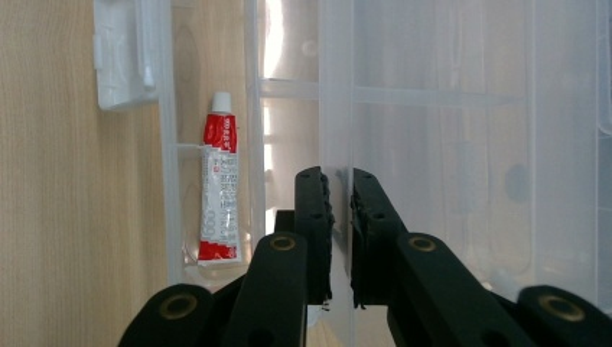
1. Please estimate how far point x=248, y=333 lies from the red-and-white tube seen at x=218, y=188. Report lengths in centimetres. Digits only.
19.8
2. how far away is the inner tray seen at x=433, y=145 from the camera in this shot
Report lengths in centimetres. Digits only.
22.3
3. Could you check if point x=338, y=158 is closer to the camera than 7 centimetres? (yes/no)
No.
